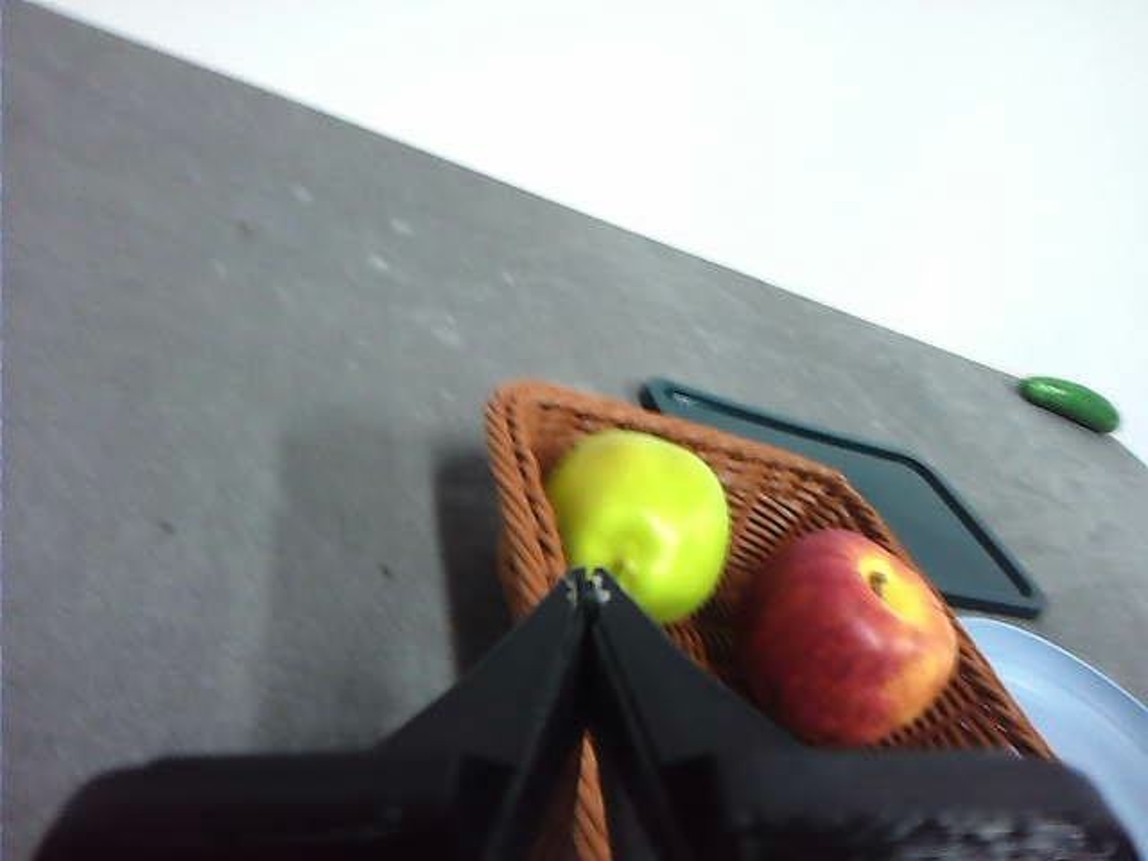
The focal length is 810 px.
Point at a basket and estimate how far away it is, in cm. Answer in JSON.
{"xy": [521, 474], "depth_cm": 27.7}
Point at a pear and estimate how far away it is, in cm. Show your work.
Pixel: (643, 517)
Opposite edges: (558, 464), (724, 567)
Apparent size = √((724 − 558)² + (567 − 464)²) = 195 px
Actual size ≈ 7.0 cm
Distance from the camera = focal length × actual size / apparent size = 810 × 7.0 / 195 = 29.1 cm
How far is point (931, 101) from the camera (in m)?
0.812
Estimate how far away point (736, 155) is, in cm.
79.5
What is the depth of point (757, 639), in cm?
29.5
